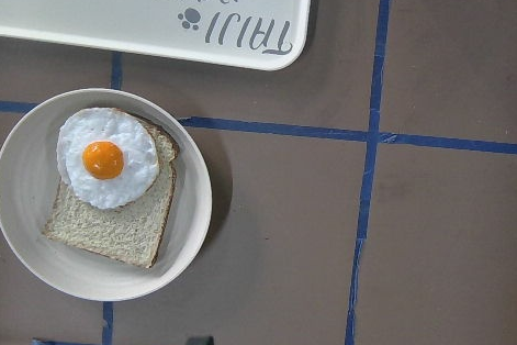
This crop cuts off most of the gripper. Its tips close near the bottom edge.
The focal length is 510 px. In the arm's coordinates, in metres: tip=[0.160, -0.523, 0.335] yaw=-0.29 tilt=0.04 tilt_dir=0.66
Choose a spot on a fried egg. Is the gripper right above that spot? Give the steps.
Fried egg: at (105, 149)
Where the gripper would land: (335, 192)
Offset right in the picture ≈ -0.204 m
Offset up in the picture ≈ 0.048 m
Picture right, in the arm's axes = (cos(yaw), sin(yaw)) = (cos(-0.29), sin(-0.29)) = (0.958, -0.286)
Picture up, in the arm's axes = (-sin(yaw), cos(yaw)) = (0.286, 0.958)
Move = offset right × picture right + offset up × picture up = -0.204 × (0.958, -0.286) + 0.048 × (0.286, 0.958) = (-0.182, 0.104) m
Goal = tip + move = (0.160, -0.523) + (-0.182, 0.104) = (-0.022, -0.419) m
Length of the move = √((-0.182)² + 0.104²) = 0.210 m
Lined up (within 0.02 m)? 0.210 ≥ 0.02, so no
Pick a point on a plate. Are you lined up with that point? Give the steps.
Plate: at (25, 179)
Where the gripper would land: (335, 192)
Offset right in the picture ≈ -0.291 m
Offset up in the picture ≈ 0.020 m
Picture right, in the arm's axes = (cos(yaw), sin(yaw)) = (cos(-0.29), sin(-0.29)) = (0.958, -0.286)
Picture up, in the arm's axes = (-sin(yaw), cos(yaw)) = (0.286, 0.958)
Move = offset right × picture right + offset up × picture up = -0.291 × (0.958, -0.286) + 0.020 × (0.286, 0.958) = (-0.273, 0.102) m
Goal = tip + move = (0.160, -0.523) + (-0.273, 0.102) = (-0.113, -0.421) m
Length of the move = √((-0.273)² + 0.102²) = 0.291 m
Lined up (within 0.02 m)? 0.291 ≥ 0.02, so no
